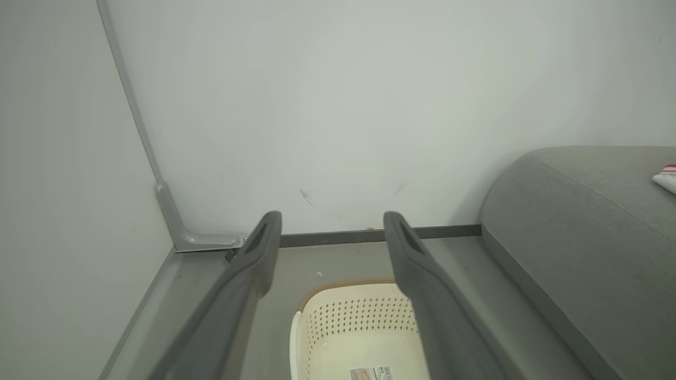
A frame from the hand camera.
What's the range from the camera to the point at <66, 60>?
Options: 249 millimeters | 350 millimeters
350 millimeters

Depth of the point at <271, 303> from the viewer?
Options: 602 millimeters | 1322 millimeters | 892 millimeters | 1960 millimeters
602 millimeters

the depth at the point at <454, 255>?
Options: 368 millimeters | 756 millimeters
756 millimeters

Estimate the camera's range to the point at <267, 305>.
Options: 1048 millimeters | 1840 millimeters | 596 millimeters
596 millimeters

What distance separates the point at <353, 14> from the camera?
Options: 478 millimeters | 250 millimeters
478 millimeters

